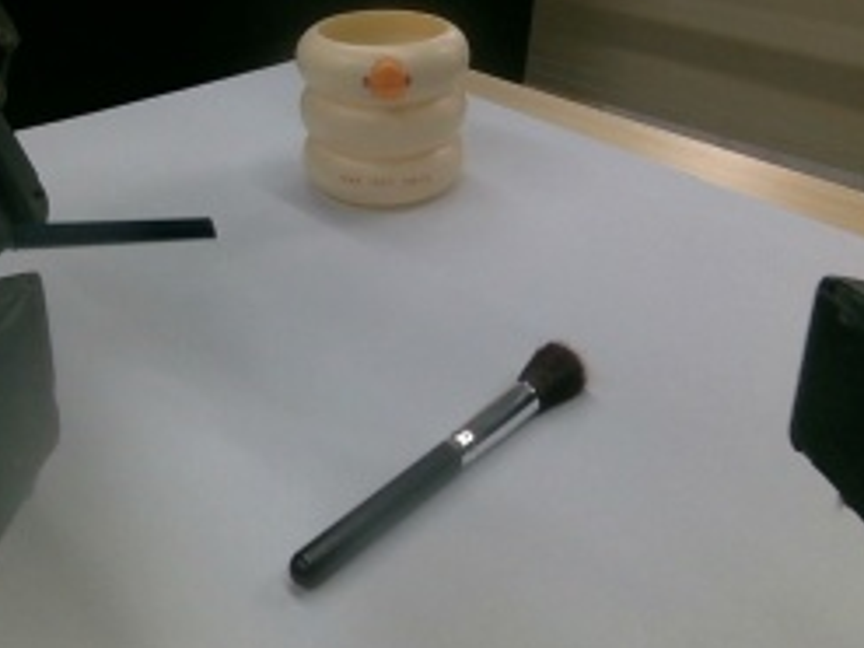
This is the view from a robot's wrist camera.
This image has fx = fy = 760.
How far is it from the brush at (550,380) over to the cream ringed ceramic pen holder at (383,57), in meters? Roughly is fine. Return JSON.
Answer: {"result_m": 0.20}
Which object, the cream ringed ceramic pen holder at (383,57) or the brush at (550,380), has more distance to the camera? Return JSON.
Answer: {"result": "cream ringed ceramic pen holder"}
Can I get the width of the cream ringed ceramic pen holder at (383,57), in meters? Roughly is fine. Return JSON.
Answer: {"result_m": 0.10}
